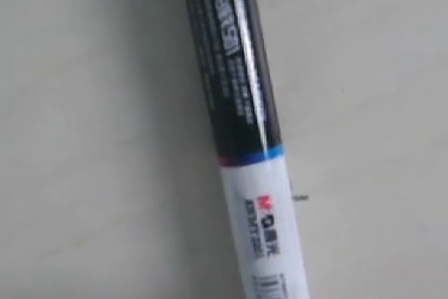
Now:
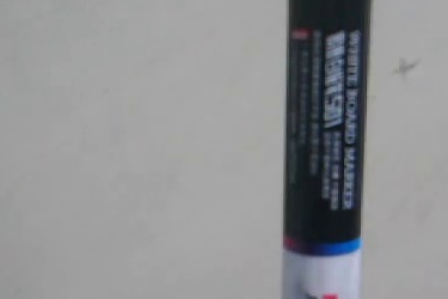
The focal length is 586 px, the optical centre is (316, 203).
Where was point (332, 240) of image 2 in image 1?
moved
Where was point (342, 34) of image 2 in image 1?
moved
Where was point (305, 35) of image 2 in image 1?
moved
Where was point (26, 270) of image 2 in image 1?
out of view
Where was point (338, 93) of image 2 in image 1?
moved
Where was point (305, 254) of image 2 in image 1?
moved
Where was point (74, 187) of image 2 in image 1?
out of view
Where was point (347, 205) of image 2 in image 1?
moved
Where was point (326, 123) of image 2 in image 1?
moved
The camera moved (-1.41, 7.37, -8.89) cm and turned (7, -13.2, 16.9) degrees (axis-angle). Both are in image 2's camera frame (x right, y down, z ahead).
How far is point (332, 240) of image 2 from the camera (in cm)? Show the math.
In image 1: it moved, so can't triangulate
Depth ≈ 9.7 cm
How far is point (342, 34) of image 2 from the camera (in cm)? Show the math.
In image 1: it moved, so can't triangulate
Depth ≈ 8.9 cm
